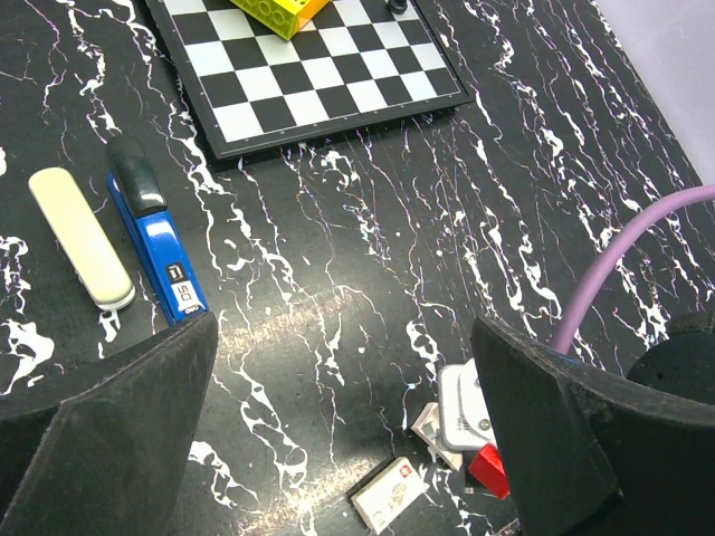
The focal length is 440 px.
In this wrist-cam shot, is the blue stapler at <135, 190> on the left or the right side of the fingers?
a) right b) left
b) left
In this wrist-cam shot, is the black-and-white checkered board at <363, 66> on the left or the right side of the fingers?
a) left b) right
b) right
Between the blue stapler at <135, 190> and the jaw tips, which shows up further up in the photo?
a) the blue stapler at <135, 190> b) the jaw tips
a) the blue stapler at <135, 190>
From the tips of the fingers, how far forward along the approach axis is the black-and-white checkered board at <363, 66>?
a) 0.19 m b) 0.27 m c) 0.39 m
c) 0.39 m
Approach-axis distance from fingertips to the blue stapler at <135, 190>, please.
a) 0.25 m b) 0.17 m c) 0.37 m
b) 0.17 m
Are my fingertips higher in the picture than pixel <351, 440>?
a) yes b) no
a) yes
